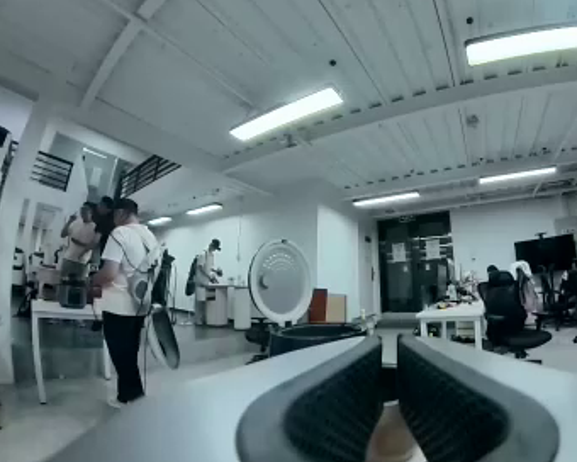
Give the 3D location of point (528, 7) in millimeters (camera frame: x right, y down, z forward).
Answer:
(1492, -1602, 850)

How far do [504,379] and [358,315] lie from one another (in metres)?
4.993

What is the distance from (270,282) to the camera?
79.7cm

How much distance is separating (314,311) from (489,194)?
3.816 m

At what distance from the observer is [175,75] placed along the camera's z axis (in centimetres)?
227.5

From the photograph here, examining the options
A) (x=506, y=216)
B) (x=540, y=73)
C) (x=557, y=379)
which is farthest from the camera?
(x=506, y=216)

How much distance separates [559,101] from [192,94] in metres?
3.945

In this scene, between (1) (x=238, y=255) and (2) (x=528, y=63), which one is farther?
(1) (x=238, y=255)

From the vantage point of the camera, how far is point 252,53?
1944 mm

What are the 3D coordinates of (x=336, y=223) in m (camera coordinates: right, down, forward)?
(0.834, -0.132, 4.484)

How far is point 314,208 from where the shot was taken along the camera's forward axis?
4.210m

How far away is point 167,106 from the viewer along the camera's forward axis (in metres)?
2.748

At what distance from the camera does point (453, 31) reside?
4.257ft

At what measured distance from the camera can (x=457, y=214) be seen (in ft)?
13.866

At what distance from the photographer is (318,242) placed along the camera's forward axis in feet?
13.324

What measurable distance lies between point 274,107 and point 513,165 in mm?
3548

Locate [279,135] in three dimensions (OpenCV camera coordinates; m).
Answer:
(-0.156, -1.176, 3.146)

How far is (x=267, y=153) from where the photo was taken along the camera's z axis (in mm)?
3304

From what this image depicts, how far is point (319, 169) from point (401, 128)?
157.0cm

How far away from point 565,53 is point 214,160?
440.5 cm

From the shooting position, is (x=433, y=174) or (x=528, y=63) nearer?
(x=528, y=63)

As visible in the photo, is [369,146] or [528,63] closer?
[528,63]

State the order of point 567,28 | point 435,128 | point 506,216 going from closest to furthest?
point 567,28, point 435,128, point 506,216
